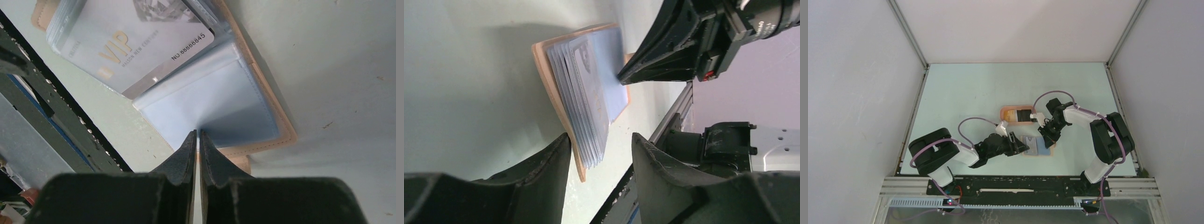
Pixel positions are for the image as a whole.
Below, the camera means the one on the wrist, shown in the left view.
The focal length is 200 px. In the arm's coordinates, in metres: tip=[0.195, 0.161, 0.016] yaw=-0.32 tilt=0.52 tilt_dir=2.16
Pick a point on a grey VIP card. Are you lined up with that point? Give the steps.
Grey VIP card: pixel (131, 42)
Going straight down, the gripper lands at: (202, 128)
Gap right in the image: about -0.030 m
Gap up in the image: about 0.069 m
Image right, in the arm's axes = (cos(yaw), sin(yaw)) = (cos(-0.32), sin(-0.32)) = (0.949, -0.315)
Image up, in the arm's axes = (-sin(yaw), cos(yaw)) = (0.315, 0.949)
Move = gap right * image right + gap up * image up = -0.030 * (0.949, -0.315) + 0.069 * (0.315, 0.949) = (-0.007, 0.075) m
New position = tip + move = (0.195, 0.161) + (-0.007, 0.075) = (0.188, 0.236) m
Distance to move = sqrt((-0.007)^2 + 0.075^2) = 0.075 m
Lined up (within 0.02 m)? 0.075 >= 0.02, so no
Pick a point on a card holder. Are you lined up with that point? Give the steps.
Card holder: pixel (218, 98)
Going straight down, the gripper lands at: (202, 128)
Gap right in the image: about 0.016 m
Gap up in the image: about 0.036 m
Image right, in the arm's axes = (cos(yaw), sin(yaw)) = (cos(-0.32), sin(-0.32)) = (0.949, -0.315)
Image up, in the arm's axes = (-sin(yaw), cos(yaw)) = (0.315, 0.949)
Move = gap right * image right + gap up * image up = 0.016 * (0.949, -0.315) + 0.036 * (0.315, 0.949) = (0.027, 0.029) m
New position = tip + move = (0.195, 0.161) + (0.027, 0.029) = (0.222, 0.190) m
Distance to move = sqrt(0.027^2 + 0.029^2) = 0.040 m
Lined up (within 0.02 m)? 0.040 >= 0.02, so no
